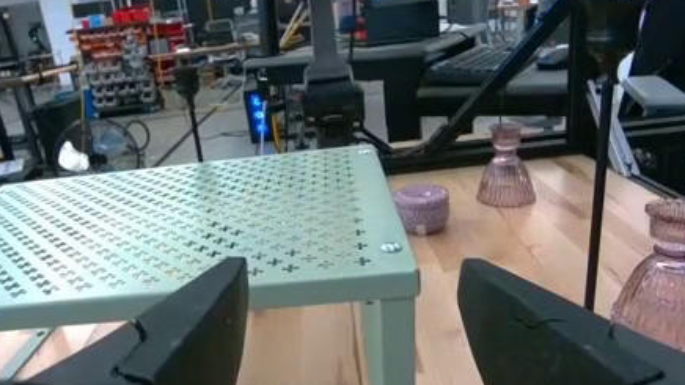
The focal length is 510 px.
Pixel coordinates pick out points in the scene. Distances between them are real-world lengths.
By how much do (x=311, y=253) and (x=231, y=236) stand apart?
0.147ft

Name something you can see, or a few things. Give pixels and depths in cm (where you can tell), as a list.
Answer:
- lilac cup (420, 209): 52.8 cm
- pale green perforated mat (150, 242): 22.2 cm
- black stem (599, 172)

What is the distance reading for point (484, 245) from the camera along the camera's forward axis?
0.49 m

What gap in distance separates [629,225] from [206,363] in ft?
1.62

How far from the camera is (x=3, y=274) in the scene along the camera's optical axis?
8.16 inches

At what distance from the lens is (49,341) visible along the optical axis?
1.341 ft

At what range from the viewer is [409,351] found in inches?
7.43

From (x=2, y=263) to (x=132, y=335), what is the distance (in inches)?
7.63

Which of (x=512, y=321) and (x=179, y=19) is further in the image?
(x=179, y=19)

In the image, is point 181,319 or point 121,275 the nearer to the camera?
point 181,319

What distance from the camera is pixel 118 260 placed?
20.9cm

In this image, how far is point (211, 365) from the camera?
0.260ft

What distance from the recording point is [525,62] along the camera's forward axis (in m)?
0.65

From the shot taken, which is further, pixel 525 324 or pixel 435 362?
pixel 435 362

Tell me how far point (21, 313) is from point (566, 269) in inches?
15.73

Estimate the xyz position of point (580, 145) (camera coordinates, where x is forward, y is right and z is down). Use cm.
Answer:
(67.1, 30.4, -6.1)

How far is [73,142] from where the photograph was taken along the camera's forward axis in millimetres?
3100

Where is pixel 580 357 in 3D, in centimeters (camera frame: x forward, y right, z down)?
(6.9, 3.1, 2.2)
